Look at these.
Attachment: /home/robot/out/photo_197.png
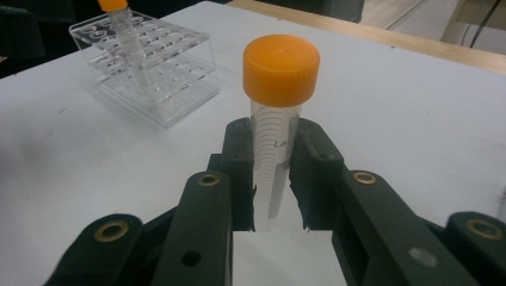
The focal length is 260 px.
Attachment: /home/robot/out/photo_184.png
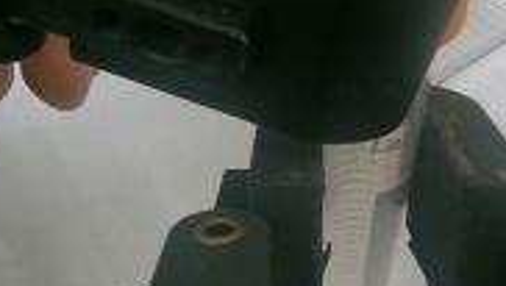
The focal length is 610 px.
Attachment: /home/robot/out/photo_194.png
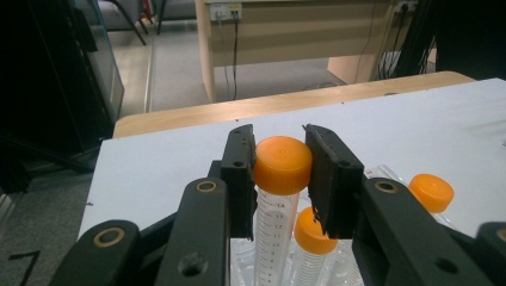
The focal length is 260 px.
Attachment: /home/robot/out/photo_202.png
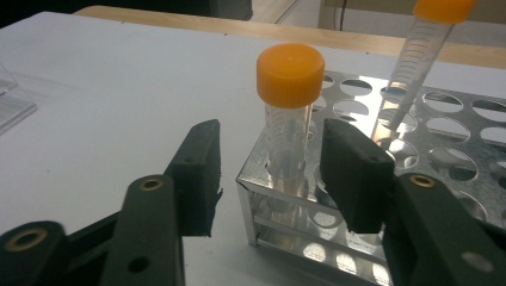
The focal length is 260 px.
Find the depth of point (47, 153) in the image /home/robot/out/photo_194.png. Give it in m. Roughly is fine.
About 1.18 m.

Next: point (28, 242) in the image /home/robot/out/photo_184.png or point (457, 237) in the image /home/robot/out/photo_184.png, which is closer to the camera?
Point (457, 237) in the image /home/robot/out/photo_184.png.

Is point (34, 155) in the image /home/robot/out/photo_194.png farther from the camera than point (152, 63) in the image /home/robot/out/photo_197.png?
Yep.

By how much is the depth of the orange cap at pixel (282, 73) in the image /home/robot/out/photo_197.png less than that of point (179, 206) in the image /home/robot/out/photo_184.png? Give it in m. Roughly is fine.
0.16 m.

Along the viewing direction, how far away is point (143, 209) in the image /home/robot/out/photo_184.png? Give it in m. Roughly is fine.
About 0.22 m.

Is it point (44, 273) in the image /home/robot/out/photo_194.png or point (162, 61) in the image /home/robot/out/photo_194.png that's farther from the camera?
Point (162, 61) in the image /home/robot/out/photo_194.png.

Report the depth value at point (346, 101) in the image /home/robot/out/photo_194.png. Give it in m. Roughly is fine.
About 0.52 m.

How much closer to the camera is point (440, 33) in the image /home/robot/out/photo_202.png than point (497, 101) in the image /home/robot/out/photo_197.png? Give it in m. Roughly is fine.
0.16 m.

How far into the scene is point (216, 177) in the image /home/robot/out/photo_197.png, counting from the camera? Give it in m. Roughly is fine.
About 0.07 m.

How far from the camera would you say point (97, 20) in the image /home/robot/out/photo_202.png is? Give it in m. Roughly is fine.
About 0.46 m.

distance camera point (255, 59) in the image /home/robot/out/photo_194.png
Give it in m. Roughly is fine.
About 1.58 m.

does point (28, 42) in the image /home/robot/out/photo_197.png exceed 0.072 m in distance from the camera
Yep.

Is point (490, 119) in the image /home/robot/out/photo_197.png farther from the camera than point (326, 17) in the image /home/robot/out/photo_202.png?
Nope.

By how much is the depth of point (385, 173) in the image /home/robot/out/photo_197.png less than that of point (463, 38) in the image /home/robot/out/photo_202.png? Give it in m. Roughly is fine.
1.47 m.

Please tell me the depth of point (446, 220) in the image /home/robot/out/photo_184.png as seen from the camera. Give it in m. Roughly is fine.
About 0.08 m.

